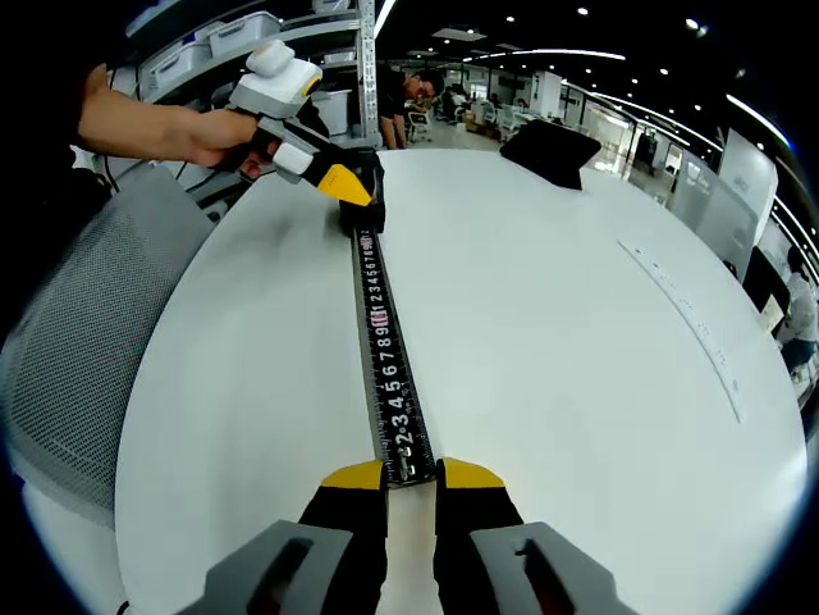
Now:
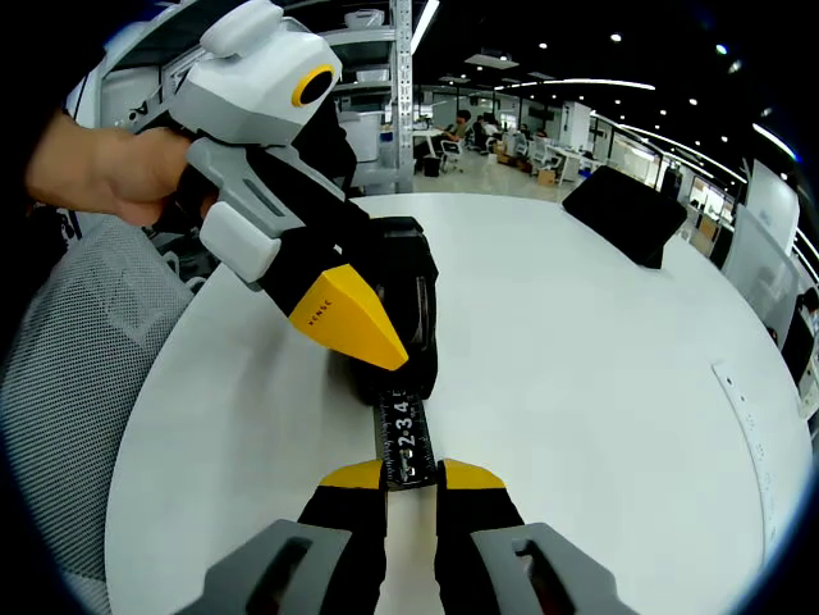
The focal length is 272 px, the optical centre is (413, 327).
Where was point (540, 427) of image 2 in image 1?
[456, 242]
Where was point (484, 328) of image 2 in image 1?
[424, 208]
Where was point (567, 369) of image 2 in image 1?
[477, 223]
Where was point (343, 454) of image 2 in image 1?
[343, 257]
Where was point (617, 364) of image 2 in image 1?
[516, 224]
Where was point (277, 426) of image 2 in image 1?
[303, 254]
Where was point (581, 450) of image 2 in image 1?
[484, 253]
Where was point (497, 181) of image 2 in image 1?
[465, 148]
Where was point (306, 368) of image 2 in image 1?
[319, 231]
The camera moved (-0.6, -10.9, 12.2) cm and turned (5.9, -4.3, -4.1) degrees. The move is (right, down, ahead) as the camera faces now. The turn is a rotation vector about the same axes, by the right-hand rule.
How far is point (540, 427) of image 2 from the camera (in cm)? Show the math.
In image 1: (456, 242)
Lens distortion: too large to triangulate
Depth ≈ 13.4 cm
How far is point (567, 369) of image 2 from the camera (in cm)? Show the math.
In image 1: (477, 223)
Lens distortion: too large to triangulate
Depth ≈ 16.2 cm
